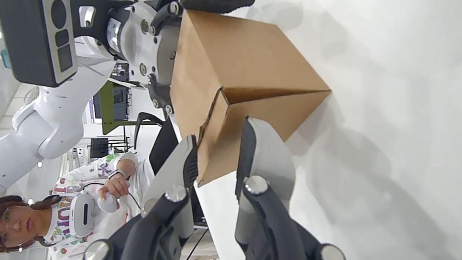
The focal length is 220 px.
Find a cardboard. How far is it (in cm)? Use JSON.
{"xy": [235, 69], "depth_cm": 12.5}
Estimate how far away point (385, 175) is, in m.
0.11
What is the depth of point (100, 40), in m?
0.22
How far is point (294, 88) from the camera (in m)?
0.13
